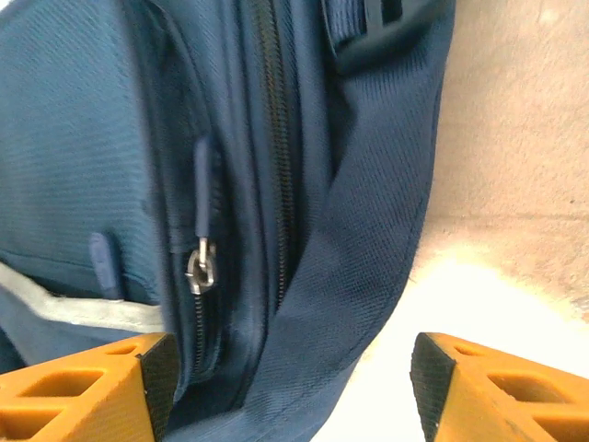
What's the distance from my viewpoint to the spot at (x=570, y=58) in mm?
94

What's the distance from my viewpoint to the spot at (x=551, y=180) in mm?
100

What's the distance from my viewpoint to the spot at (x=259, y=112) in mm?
96

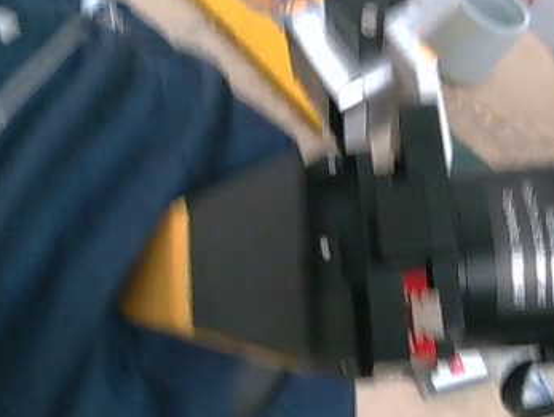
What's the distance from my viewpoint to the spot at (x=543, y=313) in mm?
163

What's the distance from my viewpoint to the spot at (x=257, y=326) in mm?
167

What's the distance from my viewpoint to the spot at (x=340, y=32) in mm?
202

